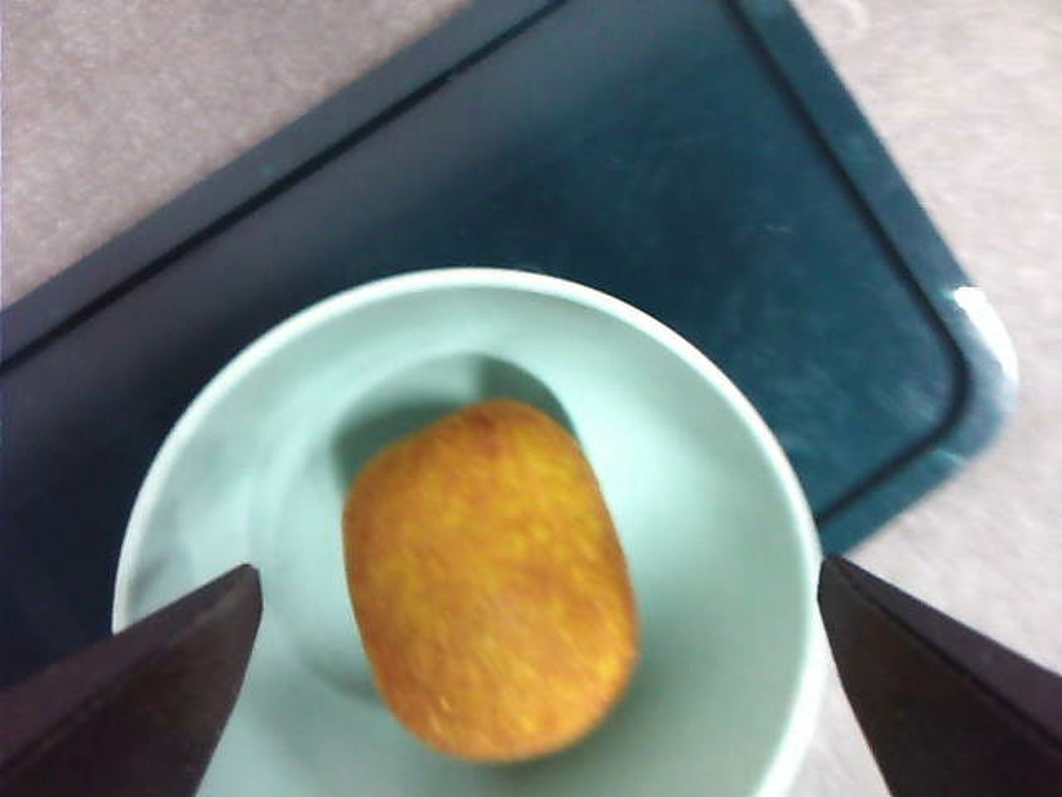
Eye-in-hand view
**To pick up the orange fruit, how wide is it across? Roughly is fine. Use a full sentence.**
Side to side, the width of the orange fruit is about 2in.

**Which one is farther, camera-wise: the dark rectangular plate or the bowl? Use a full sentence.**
In terms of distance to the camera, between the dark rectangular plate and the bowl the larger belongs to the dark rectangular plate.

